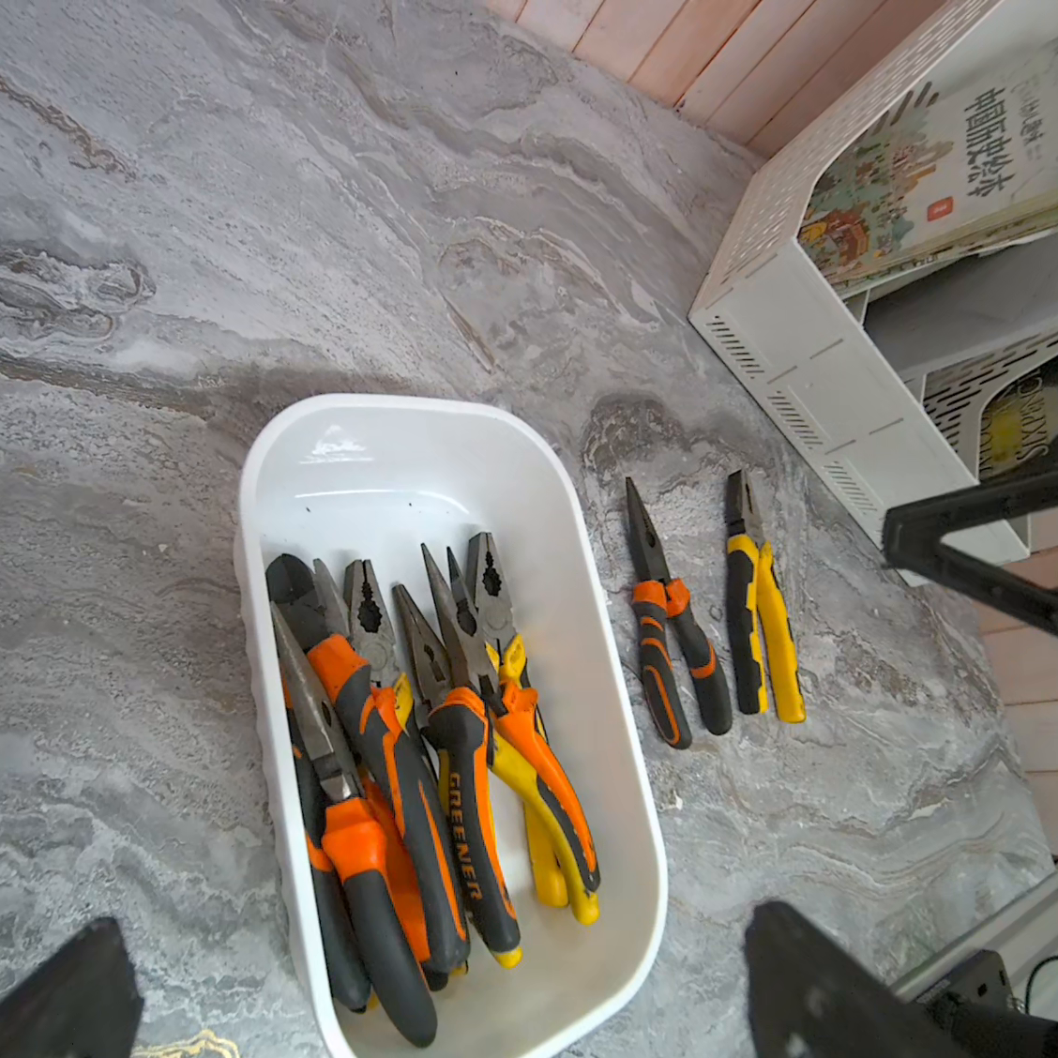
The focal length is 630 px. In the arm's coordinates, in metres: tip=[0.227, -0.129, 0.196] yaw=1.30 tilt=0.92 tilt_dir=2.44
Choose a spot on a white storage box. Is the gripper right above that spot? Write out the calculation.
White storage box: pixel (371, 475)
Spot straight below the gripper: (213, 861)
Offset right in the picture ~ 0.054 m
Offset up in the picture ~ 0.162 m
Picture right, in the arm's axes = (cos(yaw), sin(yaw)) = (cos(1.30), sin(1.30)) = (0.267, 0.964)
Picture up, in the arm's axes = (-sin(yaw), cos(yaw)) = (-0.964, 0.267)
Move = offset right * picture right + offset up * picture up = 0.054 * (0.267, 0.964) + 0.162 * (-0.964, 0.267) = (-0.142, 0.095) m
Target = tip + move = (0.227, -0.129) + (-0.142, 0.095) = (0.085, -0.034) m
Length of the move = sqrt((-0.142)**2 + 0.095**2) = 0.171 m
Lined up (within 0.02 m)? 0.171 >= 0.02, so no
